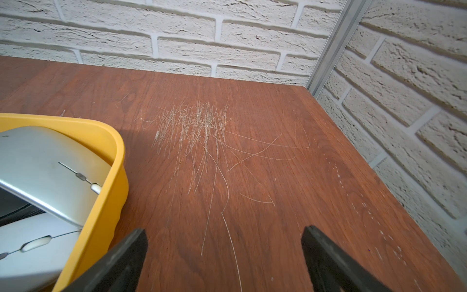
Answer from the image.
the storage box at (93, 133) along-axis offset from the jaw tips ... 0.085 meters
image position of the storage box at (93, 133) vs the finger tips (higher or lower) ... Higher
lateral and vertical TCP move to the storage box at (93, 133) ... Left by 0.132 meters, up by 0.024 meters
